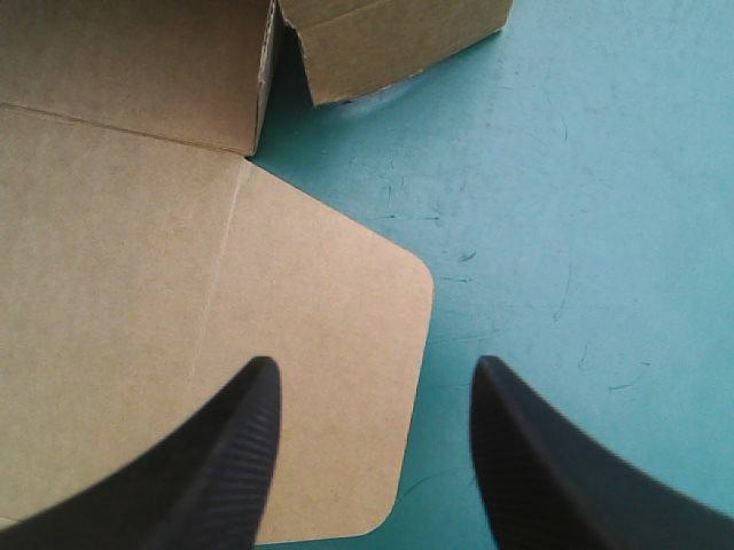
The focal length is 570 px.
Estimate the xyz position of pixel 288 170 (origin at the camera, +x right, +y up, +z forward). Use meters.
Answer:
(-0.036, 0.036, 0.261)

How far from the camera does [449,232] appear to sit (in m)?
0.257

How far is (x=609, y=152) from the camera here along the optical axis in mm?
259

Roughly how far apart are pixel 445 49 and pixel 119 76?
0.491 feet

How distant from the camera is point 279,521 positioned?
24.2cm

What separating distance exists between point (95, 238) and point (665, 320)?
0.836ft

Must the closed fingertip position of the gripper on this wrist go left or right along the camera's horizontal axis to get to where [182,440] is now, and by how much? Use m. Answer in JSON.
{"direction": "left", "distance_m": 0.029}

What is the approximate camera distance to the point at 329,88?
0.227 metres

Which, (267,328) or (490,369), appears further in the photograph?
(267,328)

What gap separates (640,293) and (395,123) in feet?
0.438

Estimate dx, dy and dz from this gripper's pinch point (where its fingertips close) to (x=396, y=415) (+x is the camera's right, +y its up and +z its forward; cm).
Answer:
(1.2, -4.0, 12.4)

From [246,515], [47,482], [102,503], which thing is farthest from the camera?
[47,482]

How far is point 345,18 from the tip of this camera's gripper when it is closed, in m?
0.126

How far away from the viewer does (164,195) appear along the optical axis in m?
0.257

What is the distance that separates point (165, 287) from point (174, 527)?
20.2 cm

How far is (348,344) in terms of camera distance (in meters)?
0.250

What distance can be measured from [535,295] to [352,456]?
10.7 cm

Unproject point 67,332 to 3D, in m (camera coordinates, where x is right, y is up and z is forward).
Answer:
(-0.131, -0.037, 0.251)

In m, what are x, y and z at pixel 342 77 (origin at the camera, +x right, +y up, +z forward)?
(-0.009, 0.067, 0.223)

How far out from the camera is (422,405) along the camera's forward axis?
0.249m

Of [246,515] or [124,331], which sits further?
[124,331]

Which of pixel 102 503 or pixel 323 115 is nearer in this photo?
pixel 102 503

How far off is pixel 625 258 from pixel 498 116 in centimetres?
8.5

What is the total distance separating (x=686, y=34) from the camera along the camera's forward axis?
0.264 metres

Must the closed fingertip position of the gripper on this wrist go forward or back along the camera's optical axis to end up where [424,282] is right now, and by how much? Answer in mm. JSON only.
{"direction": "forward", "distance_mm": 131}

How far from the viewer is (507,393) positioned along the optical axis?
0.328 feet

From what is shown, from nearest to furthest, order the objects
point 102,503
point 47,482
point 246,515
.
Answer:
point 102,503 → point 246,515 → point 47,482
